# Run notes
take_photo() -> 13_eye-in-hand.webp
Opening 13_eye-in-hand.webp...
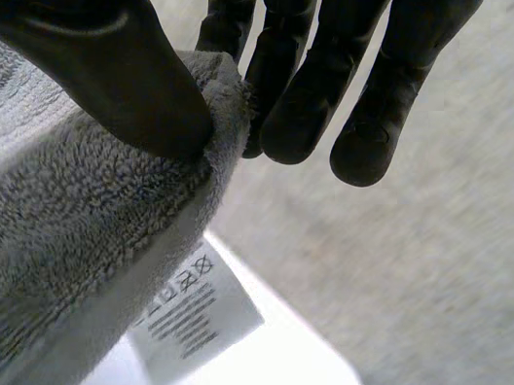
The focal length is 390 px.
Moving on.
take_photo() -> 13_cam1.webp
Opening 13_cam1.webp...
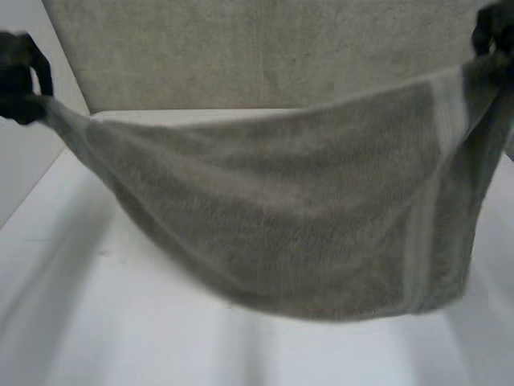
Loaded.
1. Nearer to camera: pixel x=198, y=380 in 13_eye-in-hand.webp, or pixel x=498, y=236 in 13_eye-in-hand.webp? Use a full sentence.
In the depth comparison of pixel x=198, y=380 in 13_eye-in-hand.webp and pixel x=498, y=236 in 13_eye-in-hand.webp, the closer one is pixel x=198, y=380 in 13_eye-in-hand.webp.
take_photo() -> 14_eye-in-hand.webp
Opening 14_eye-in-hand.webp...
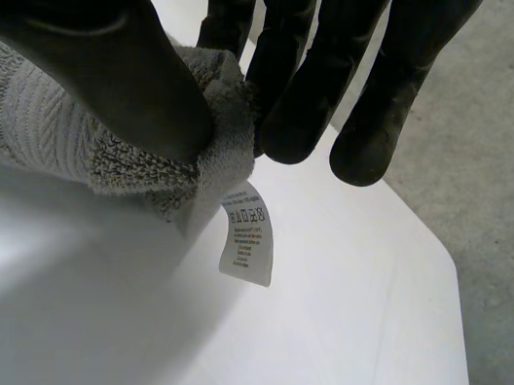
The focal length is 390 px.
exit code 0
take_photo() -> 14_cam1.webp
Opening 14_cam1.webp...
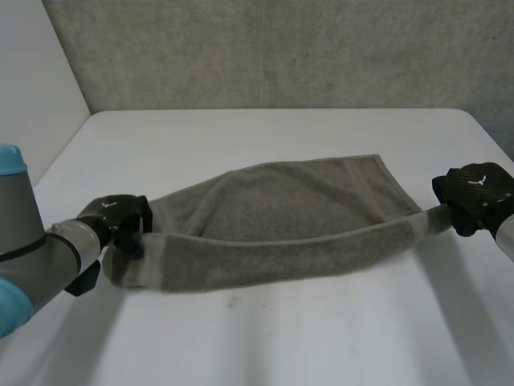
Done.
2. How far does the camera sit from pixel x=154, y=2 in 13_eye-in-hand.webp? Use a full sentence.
Seen from the camera, pixel x=154, y=2 in 13_eye-in-hand.webp lies at a depth of 705 mm.
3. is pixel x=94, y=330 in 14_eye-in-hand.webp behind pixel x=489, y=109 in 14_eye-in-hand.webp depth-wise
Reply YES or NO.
NO
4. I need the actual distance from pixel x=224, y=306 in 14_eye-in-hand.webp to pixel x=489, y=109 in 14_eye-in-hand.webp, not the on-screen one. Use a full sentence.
The distance separating pixel x=224, y=306 in 14_eye-in-hand.webp and pixel x=489, y=109 in 14_eye-in-hand.webp is roughly 543 mm.
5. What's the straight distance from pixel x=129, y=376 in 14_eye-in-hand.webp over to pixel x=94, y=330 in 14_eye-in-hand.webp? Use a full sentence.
A straight line from pixel x=129, y=376 in 14_eye-in-hand.webp to pixel x=94, y=330 in 14_eye-in-hand.webp would be 29 mm long.
